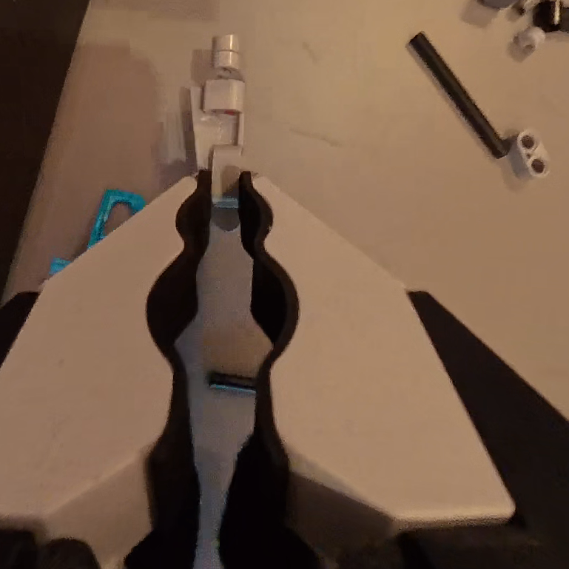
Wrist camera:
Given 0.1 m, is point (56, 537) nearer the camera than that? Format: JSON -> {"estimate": true}
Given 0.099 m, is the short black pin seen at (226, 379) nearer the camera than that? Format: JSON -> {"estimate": false}
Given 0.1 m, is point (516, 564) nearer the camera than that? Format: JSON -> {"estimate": true}
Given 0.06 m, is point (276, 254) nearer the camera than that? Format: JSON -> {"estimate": false}
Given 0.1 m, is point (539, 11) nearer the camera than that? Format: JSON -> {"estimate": false}
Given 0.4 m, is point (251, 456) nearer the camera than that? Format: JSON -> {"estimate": true}
